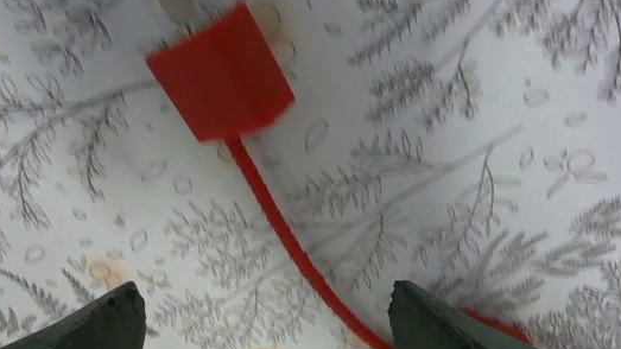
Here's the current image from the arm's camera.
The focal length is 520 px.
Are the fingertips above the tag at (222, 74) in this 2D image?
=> no
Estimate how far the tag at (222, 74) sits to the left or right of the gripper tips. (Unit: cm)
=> left by 1.2 cm
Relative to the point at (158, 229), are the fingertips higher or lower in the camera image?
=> lower
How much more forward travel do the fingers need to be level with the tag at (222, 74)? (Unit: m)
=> ~0.040 m
